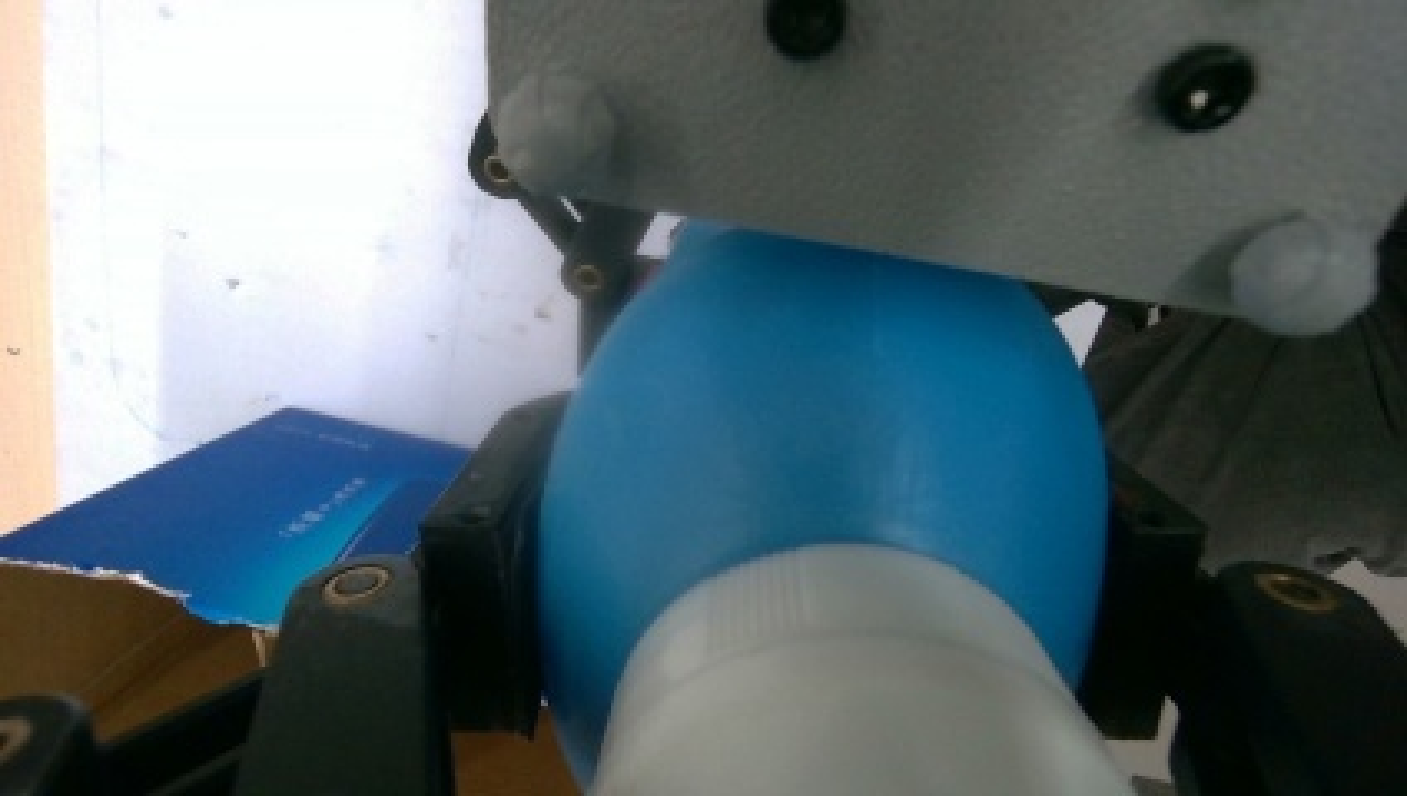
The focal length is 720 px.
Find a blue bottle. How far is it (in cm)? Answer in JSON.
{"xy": [834, 396], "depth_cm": 6.7}
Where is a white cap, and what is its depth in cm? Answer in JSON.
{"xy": [837, 671], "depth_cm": 5.0}
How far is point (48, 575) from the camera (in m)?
0.256
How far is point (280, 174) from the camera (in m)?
0.339
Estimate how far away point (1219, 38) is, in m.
0.056
